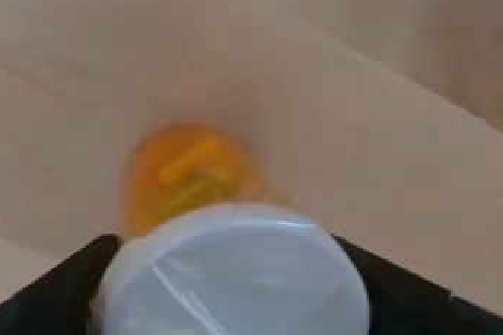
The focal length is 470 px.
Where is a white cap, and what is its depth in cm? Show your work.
Location: (235, 309)
Opposite edges: (102, 320), (367, 316)
Apparent span = sqrt((367 - 102)^2 + (320 - 316)^2) = 265 px
Real span: about 4.3 cm
Depth = focal length * real span / apparent span = 470 * 4.3 / 265 = 7.6 cm
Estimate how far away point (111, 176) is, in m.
0.137
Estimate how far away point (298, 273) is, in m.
0.074
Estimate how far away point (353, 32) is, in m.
0.126
